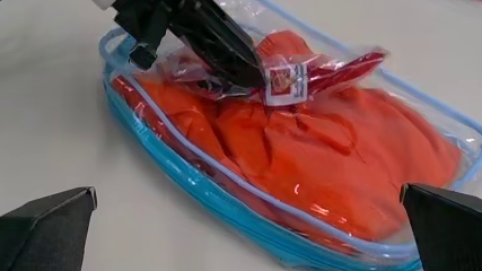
In terms of width, is the white printed label smaller than 0.06 m? (Y/N)
Y.
Without touching the camera, which way should the orange cloth located at (336, 154) be moved sideways so that it's centred horizontally in the frame?
left
The spot occupied by the white printed label located at (287, 80) is where the orange cloth located at (336, 154) needs to end up; what move in the camera's left/right, up/down and forward/back directions gets it there? Report lengths in metres. Count right and down and forward as positive.
-0.028, -0.047, +0.016
